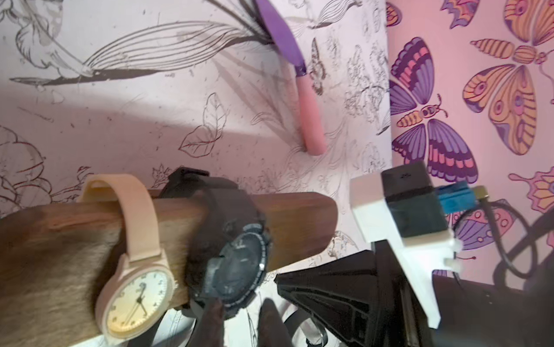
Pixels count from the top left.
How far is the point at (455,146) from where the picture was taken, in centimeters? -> 69.1 cm
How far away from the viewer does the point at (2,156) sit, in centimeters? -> 14.4 cm
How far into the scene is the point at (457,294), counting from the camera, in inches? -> 8.7 in
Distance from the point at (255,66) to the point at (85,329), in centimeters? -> 27.4 cm
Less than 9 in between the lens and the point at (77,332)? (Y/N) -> Y
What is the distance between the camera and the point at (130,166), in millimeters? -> 204 mm
